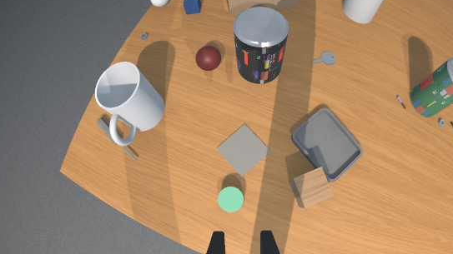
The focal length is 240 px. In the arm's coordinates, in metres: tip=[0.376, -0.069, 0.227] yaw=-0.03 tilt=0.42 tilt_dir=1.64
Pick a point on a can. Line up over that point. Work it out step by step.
Can: at (259, 43)
Spot straight below the gripper: (248, 215)
Gap right in the picture ≈ 0.020 m
Gap up in the picture ≈ 0.210 m
Picture right, in the arm's axes = (cos(yaw), sin(yaw)) = (cos(-0.03), sin(-0.03)) = (1.000, -0.030)
Picture up, in the arm's axes = (-sin(yaw), cos(yaw)) = (0.030, 1.000)
Move = gap right · picture right + gap up · picture up = 0.020 · (1.000, -0.030) + 0.210 · (0.030, 1.000) = (0.026, 0.209) m
Target = tip + move = (0.376, -0.069) + (0.026, 0.209) = (0.402, 0.140) m
Distance to move = √(0.026² + 0.209²) = 0.211 m
Lined up already (within 0.02 m)? 0.211 ≥ 0.02, so no
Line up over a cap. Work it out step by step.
Cap: at (230, 199)
Spot straight below the gripper: (248, 215)
Gap right in the picture ≈ -0.024 m
Gap up in the picture ≈ 0.025 m
Picture right, in the arm's axes = (cos(yaw), sin(yaw)) = (cos(-0.03), sin(-0.03)) = (1.000, -0.030)
Picture up, in the arm's axes = (-sin(yaw), cos(yaw)) = (0.030, 1.000)
Move = gap right · picture right + gap up · picture up = -0.024 · (1.000, -0.030) + 0.025 · (0.030, 1.000) = (-0.023, 0.026) m
Target = tip + move = (0.376, -0.069) + (-0.023, 0.026) = (0.353, -0.043) m
Distance to move = √((-0.023)² + 0.026²) = 0.035 m
Lined up already (within 0.02 m)? 0.035 ≥ 0.02, so no
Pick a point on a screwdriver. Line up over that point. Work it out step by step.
Screwdriver: at (105, 130)
Spot straight below the gripper: (248, 215)
Gap right in the picture ≈ -0.239 m
Gap up in the picture ≈ 0.134 m
Picture right, in the arm's axes = (cos(yaw), sin(yaw)) = (cos(-0.03), sin(-0.03)) = (1.000, -0.030)
Picture up, in the arm's axes = (-sin(yaw), cos(yaw)) = (0.030, 1.000)
Move = gap right · picture right + gap up · picture up = -0.239 · (1.000, -0.030) + 0.134 · (0.030, 1.000) = (-0.235, 0.141) m
Target = tip + move = (0.376, -0.069) + (-0.235, 0.141) = (0.141, 0.072) m
Distance to move = √((-0.235)² + 0.141²) = 0.274 m
Lined up already (within 0.02 m)? 0.274 ≥ 0.02, so no
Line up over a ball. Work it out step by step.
Ball: at (208, 58)
Spot straight below the gripper: (248, 215)
Gap right in the picture ≈ -0.058 m
Gap up in the picture ≈ 0.237 m
Picture right, in the arm's axes = (cos(yaw), sin(yaw)) = (cos(-0.03), sin(-0.03)) = (1.000, -0.030)
Picture up, in the arm's axes = (-sin(yaw), cos(yaw)) = (0.030, 1.000)
Move = gap right · picture right + gap up · picture up = -0.058 · (1.000, -0.030) + 0.237 · (0.030, 1.000) = (-0.051, 0.239) m
Target = tip + move = (0.376, -0.069) + (-0.051, 0.239) = (0.325, 0.170) m
Distance to move = √((-0.051)² + 0.239²) = 0.244 m
Lined up already (within 0.02 m)? 0.244 ≥ 0.02, so no
